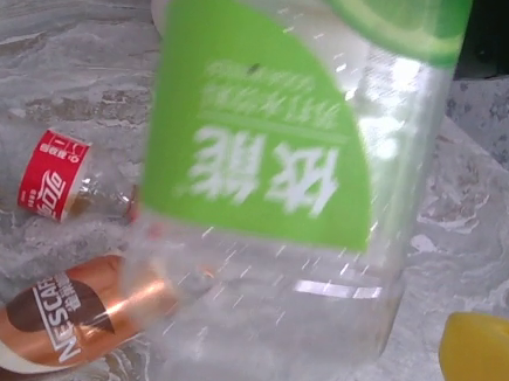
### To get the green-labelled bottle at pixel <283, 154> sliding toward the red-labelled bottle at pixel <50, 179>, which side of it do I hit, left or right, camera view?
Right.

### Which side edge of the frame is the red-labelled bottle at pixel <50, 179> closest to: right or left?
Left.

